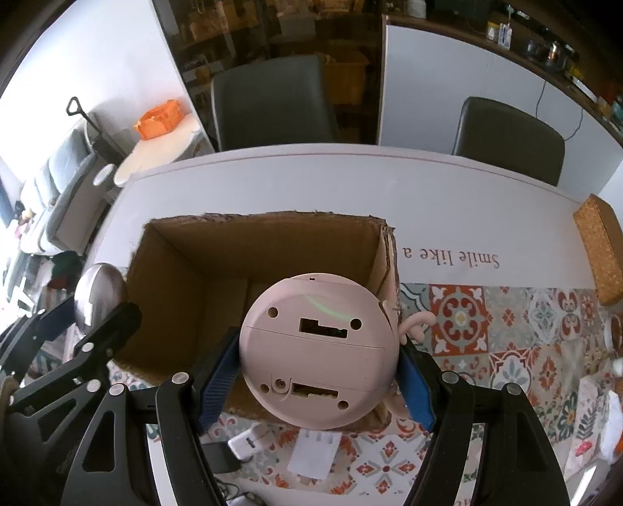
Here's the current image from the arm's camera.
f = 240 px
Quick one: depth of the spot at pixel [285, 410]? 87 mm.
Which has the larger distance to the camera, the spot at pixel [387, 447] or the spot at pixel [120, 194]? The spot at pixel [120, 194].
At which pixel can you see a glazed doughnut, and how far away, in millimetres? This photo doesn't show any glazed doughnut.
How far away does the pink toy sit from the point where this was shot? 90 mm.
